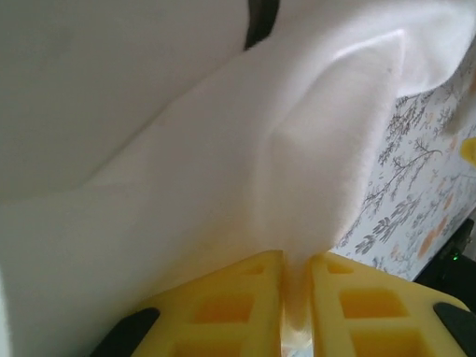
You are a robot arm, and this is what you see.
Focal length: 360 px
Gripper needs to face the white t-shirt near x=156, y=67. What's the shift across and up/down? Report lengths in cm. Answer: left by 3.8 cm, up by 4.5 cm
remaining fingertip advance to the white t-shirt near x=156, y=67? Report lengths in cm. Answer: 2.7 cm
